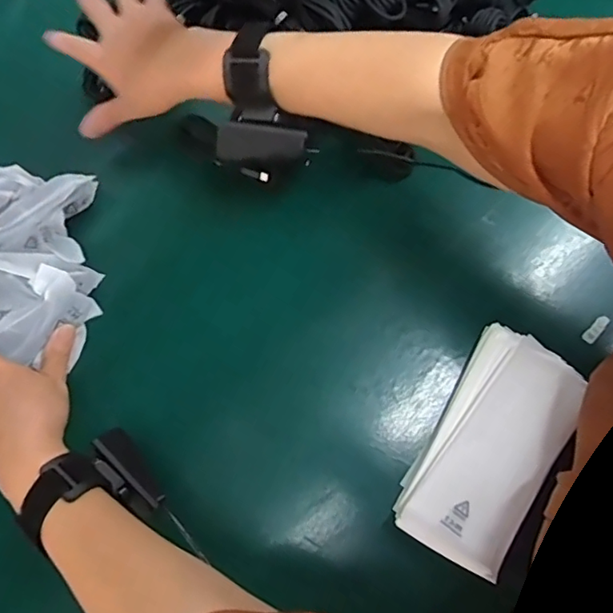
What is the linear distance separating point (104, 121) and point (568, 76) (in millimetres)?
367

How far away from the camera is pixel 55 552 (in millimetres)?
341

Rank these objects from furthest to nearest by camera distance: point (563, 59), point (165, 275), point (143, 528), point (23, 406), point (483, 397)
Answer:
point (165, 275) > point (483, 397) > point (23, 406) > point (143, 528) > point (563, 59)

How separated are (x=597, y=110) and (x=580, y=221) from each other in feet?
0.249

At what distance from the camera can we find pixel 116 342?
0.535 meters

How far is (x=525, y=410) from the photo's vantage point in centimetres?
44.4

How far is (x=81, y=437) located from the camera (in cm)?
47.5

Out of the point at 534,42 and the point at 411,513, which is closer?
the point at 534,42

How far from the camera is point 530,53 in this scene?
305 millimetres

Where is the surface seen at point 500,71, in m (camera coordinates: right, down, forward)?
(0.112, -0.135, 0.314)

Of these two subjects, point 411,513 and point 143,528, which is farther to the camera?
point 411,513

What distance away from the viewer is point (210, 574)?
33.8 centimetres

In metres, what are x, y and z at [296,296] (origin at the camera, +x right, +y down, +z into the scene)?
(-0.012, -0.012, 0.645)

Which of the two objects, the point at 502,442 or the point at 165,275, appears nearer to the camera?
the point at 502,442

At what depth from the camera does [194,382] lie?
0.586 metres

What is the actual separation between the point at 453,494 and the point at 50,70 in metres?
0.605

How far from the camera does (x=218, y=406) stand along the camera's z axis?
1.954ft

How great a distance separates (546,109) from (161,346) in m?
0.420

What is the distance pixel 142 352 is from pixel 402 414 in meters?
0.269

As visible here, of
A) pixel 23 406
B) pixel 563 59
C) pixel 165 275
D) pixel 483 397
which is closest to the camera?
pixel 563 59

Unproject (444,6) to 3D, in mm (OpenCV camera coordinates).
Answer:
(117, -255, 464)

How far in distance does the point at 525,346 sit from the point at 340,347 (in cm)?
24.9

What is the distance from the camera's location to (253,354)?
0.628m
